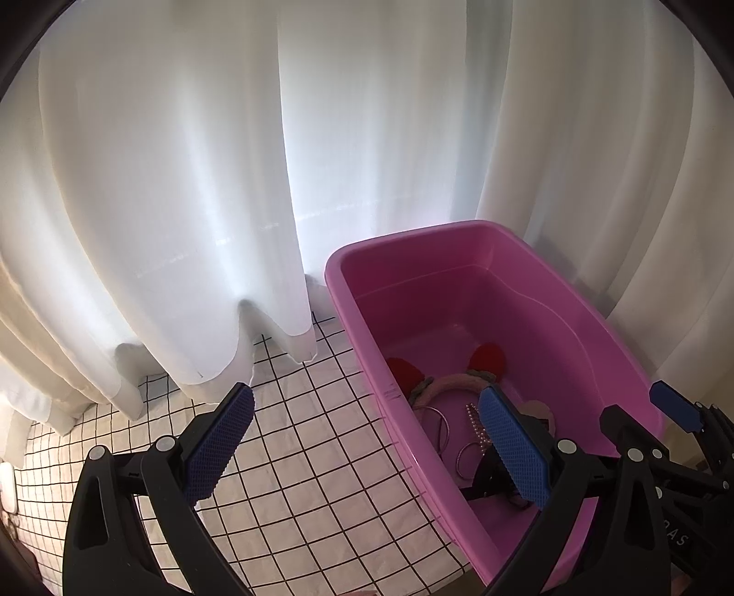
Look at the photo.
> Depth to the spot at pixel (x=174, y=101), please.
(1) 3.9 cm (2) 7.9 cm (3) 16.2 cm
(3) 16.2 cm
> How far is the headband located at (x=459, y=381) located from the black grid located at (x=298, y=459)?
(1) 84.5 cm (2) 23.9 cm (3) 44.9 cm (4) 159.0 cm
(2) 23.9 cm
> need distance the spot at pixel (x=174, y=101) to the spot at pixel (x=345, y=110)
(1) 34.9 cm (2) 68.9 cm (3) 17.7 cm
(3) 17.7 cm
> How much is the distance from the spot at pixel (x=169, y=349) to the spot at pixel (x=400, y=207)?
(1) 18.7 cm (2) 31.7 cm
(2) 31.7 cm
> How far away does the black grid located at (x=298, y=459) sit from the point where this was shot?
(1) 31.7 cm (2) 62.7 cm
(1) 31.7 cm
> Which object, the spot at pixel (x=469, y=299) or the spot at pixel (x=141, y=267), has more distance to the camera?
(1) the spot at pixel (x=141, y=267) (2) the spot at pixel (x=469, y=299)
(2) the spot at pixel (x=469, y=299)
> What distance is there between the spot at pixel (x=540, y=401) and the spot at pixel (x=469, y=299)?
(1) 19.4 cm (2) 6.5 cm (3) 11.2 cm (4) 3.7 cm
(1) 19.4 cm
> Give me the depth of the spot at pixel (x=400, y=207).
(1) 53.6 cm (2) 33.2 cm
(2) 33.2 cm
